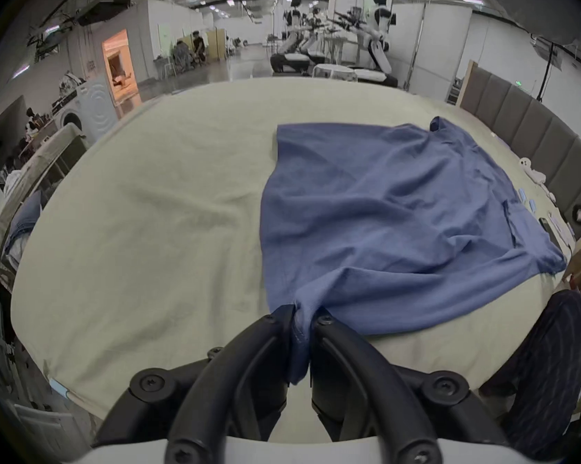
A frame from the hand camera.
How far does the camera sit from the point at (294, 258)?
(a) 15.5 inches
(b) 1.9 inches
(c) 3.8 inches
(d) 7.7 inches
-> d
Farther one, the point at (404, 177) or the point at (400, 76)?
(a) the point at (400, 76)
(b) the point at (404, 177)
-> a
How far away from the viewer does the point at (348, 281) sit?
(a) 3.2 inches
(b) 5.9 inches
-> b
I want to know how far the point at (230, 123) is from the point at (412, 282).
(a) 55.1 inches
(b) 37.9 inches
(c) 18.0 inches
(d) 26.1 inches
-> c
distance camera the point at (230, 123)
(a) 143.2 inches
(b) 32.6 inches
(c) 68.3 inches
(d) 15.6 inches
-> d
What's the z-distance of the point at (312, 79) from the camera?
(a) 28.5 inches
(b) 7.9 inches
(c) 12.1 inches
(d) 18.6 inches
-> a
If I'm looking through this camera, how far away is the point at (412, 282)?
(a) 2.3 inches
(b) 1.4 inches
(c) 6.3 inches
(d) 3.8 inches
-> c
